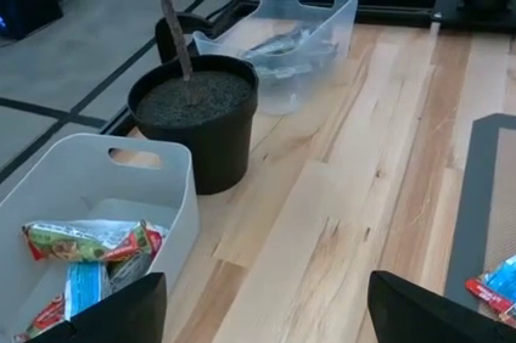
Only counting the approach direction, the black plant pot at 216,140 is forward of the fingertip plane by 10 in.
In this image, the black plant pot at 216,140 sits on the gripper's left.
